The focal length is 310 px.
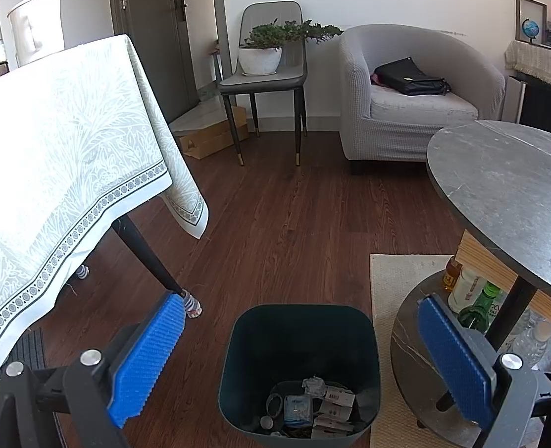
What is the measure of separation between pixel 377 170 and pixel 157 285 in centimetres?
107.1

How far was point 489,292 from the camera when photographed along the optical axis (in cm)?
37.8

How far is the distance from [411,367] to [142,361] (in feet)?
1.857

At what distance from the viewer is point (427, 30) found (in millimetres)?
1241

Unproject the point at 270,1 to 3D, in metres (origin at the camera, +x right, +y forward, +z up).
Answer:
(-0.053, 1.381, 1.246)

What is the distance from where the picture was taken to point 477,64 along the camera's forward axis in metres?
0.956

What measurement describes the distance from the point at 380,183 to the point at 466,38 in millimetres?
1074

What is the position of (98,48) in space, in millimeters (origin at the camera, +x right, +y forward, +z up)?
(-273, 345, 257)

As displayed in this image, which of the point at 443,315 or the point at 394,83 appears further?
the point at 394,83

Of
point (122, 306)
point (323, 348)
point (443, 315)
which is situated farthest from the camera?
point (122, 306)

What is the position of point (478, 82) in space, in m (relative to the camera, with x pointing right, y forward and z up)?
(0.848, 0.966, 0.594)

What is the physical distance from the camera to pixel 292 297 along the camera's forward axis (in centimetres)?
85.3

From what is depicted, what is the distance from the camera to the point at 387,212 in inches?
43.64

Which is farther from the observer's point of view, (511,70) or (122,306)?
(511,70)

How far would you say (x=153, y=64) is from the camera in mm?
2058

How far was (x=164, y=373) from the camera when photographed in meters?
0.684

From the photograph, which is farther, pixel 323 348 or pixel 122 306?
pixel 122 306

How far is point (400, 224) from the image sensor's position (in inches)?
41.00

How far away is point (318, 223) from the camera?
1102 millimetres

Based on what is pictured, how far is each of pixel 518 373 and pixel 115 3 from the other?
8.126 ft

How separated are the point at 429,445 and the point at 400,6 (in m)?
1.878

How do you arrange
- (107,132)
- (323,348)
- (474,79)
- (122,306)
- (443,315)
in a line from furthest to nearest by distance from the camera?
(474,79) > (122,306) > (323,348) > (107,132) > (443,315)

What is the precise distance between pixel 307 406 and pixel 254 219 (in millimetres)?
746
